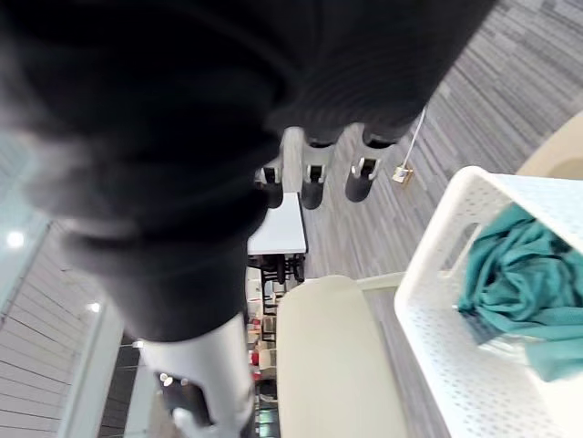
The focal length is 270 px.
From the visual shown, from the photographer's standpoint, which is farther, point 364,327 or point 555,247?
point 364,327

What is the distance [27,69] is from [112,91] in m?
0.010

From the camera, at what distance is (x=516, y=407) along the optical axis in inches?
13.19

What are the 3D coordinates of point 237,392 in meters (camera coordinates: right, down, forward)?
(-0.012, 0.041, 0.069)

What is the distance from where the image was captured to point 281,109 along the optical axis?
6.0 cm

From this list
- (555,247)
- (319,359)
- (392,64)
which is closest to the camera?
(392,64)

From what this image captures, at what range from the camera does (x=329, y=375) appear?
1.612 ft

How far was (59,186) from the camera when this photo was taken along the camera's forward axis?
0.046 meters

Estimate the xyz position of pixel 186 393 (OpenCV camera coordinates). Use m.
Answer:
(-0.022, 0.037, 0.062)

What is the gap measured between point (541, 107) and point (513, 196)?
68.2cm

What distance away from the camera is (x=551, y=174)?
0.311 metres

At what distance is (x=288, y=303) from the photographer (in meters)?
0.596

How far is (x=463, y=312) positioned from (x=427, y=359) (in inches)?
3.35

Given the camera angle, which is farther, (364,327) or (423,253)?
(364,327)

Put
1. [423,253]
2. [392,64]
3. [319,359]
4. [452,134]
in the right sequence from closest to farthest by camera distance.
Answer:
[392,64] < [423,253] < [319,359] < [452,134]

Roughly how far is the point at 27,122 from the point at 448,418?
1.508ft

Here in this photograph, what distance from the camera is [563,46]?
0.622 meters

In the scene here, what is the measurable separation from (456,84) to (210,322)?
48.51 inches

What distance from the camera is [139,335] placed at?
0.195 feet

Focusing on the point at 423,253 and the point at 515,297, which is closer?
the point at 515,297

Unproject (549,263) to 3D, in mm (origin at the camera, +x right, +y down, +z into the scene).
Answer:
(276, 35, 281)

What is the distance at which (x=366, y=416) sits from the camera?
436 millimetres
